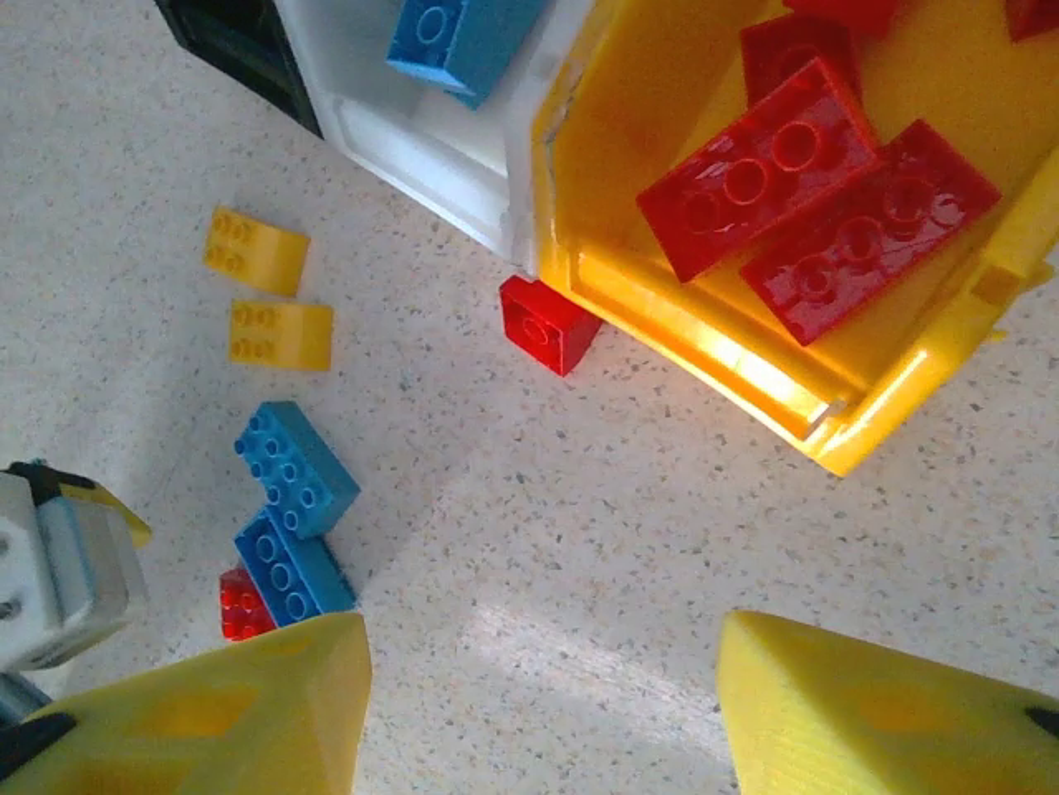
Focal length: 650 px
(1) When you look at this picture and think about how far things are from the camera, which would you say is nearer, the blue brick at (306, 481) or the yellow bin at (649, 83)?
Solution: the yellow bin
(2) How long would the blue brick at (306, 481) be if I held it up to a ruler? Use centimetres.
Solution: 6.6 centimetres
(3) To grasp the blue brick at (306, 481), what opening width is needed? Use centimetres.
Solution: 3.4 centimetres
